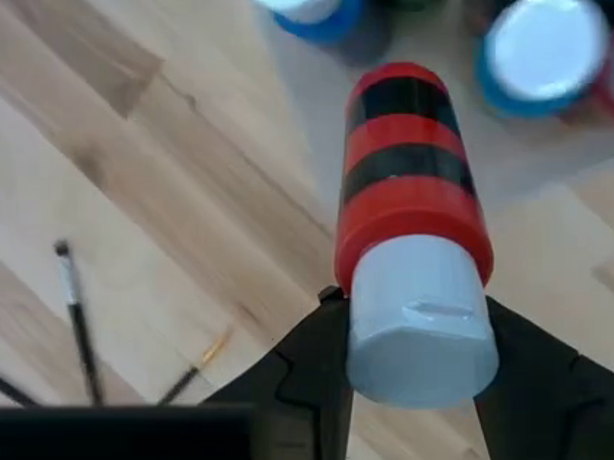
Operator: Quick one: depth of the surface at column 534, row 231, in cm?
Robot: 21.6 cm
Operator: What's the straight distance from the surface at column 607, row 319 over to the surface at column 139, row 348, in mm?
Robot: 264 mm
